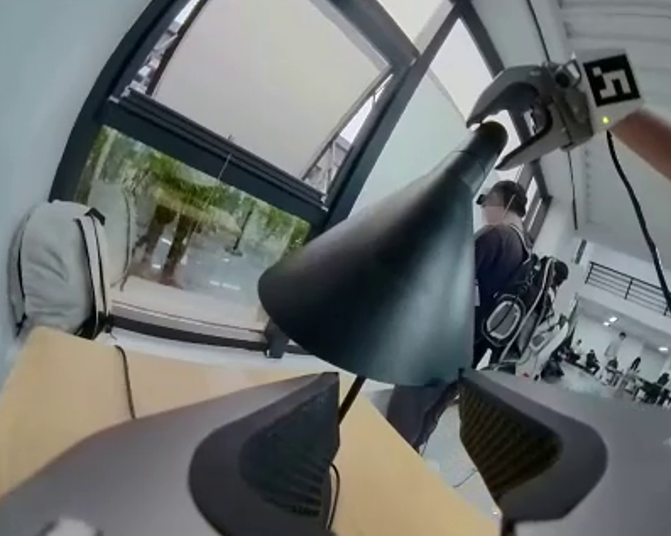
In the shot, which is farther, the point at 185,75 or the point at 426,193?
the point at 185,75

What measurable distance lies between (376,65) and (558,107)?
112.0 cm

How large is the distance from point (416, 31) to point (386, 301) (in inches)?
59.97

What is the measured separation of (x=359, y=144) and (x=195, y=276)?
0.887 m

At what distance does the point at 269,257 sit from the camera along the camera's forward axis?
46.03 inches

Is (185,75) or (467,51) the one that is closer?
(185,75)

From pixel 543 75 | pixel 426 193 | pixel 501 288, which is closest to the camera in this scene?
pixel 426 193

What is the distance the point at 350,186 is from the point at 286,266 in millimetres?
937

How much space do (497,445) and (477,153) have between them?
0.215m

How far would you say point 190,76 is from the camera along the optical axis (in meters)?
0.814

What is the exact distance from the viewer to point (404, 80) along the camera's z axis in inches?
36.40

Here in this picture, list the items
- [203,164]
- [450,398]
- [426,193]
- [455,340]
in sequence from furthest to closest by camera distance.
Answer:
[450,398], [203,164], [426,193], [455,340]

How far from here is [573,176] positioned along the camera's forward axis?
1.909m

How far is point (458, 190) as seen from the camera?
6.00 inches

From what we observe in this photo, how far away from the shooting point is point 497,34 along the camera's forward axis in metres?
1.018

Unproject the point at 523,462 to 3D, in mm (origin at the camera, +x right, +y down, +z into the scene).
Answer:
(60, 70, 61)

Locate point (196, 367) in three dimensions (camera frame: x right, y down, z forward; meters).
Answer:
(-0.240, 0.169, 0.416)

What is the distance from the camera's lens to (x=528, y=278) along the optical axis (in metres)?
0.828

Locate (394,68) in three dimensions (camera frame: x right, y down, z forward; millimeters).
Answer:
(232, -922, 955)

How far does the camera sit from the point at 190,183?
0.920m

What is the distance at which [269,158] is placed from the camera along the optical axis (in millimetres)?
1132

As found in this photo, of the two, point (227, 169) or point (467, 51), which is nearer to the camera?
point (227, 169)

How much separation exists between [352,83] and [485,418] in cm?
131.4
